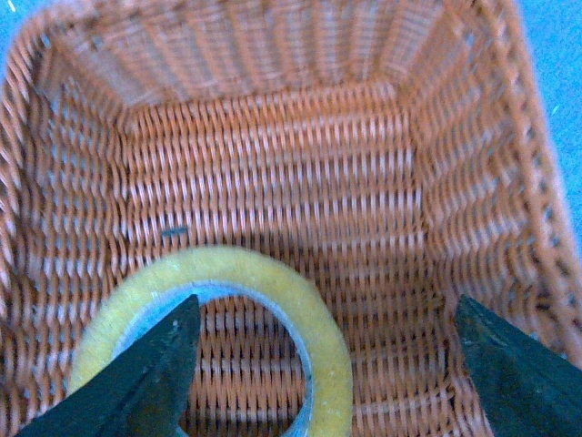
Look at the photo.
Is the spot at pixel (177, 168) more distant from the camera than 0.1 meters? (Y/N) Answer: Y
